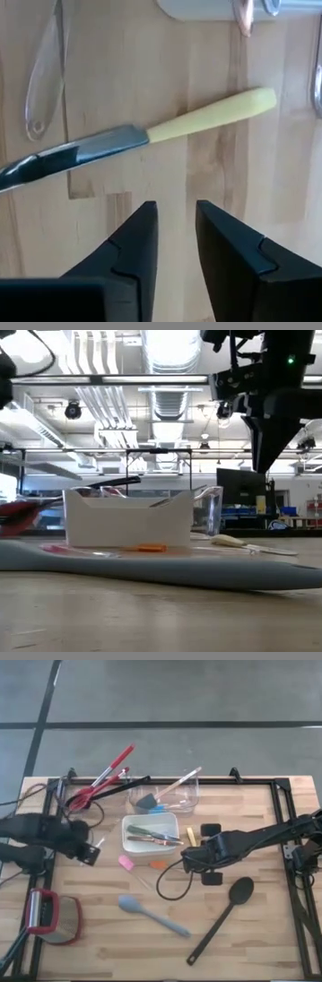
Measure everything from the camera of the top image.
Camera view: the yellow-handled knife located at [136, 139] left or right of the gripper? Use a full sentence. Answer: With respect to the fingers, the yellow-handled knife located at [136, 139] is located on the left.
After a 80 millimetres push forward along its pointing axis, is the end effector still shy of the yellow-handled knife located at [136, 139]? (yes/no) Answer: yes
